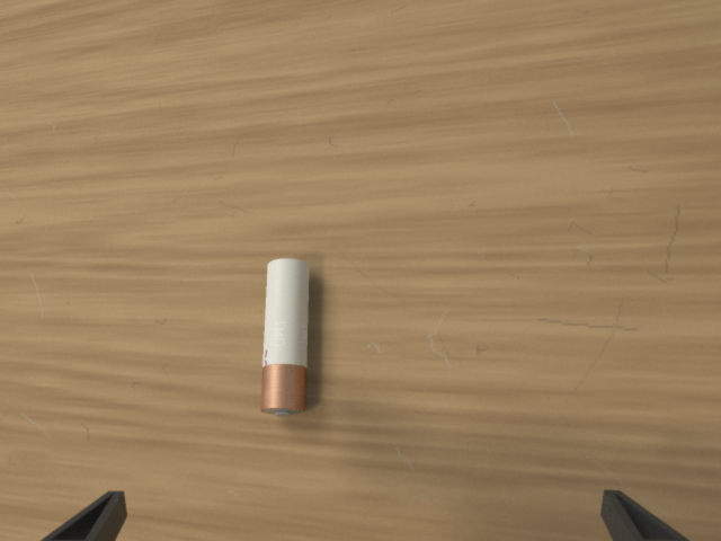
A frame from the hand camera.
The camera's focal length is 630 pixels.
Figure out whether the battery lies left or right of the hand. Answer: left
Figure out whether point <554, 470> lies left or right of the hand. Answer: right
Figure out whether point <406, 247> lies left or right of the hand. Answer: right
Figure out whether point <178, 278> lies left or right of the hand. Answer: left
